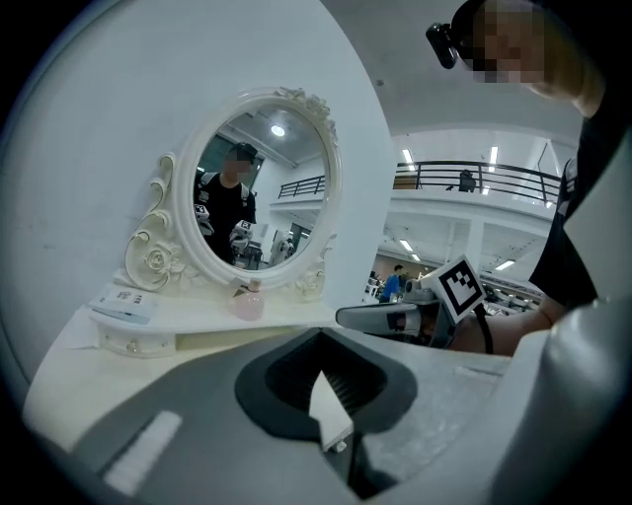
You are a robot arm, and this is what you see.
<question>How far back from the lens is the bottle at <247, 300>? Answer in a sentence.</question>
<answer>I'd say 35 cm.</answer>
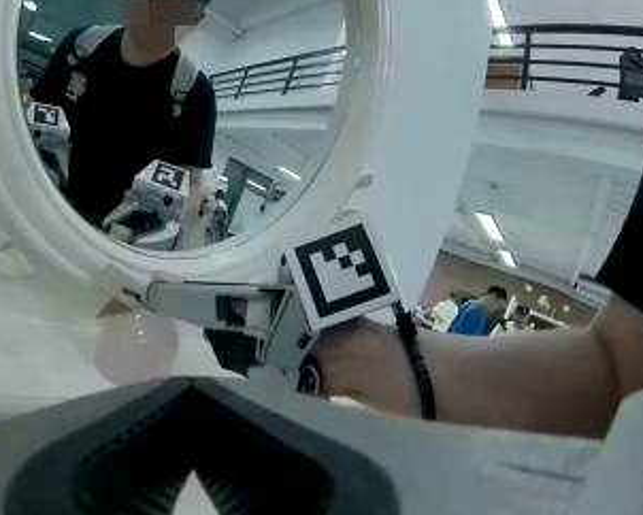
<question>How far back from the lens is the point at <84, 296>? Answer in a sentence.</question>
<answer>I'd say 26 cm.</answer>
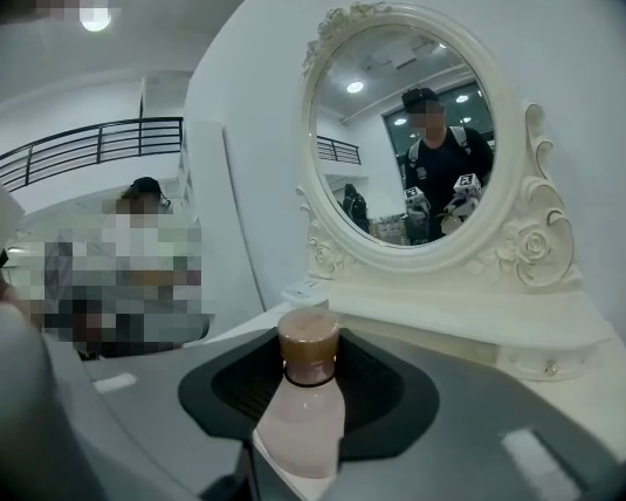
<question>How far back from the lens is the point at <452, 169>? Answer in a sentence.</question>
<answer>I'd say 28 cm.</answer>
